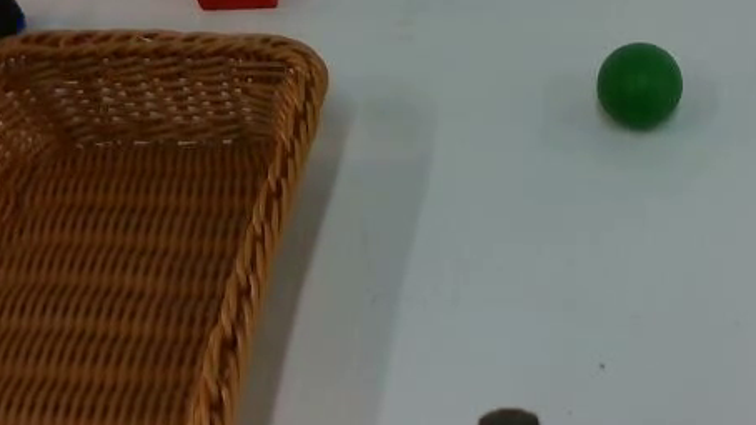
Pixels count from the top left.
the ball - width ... 1.7 inches
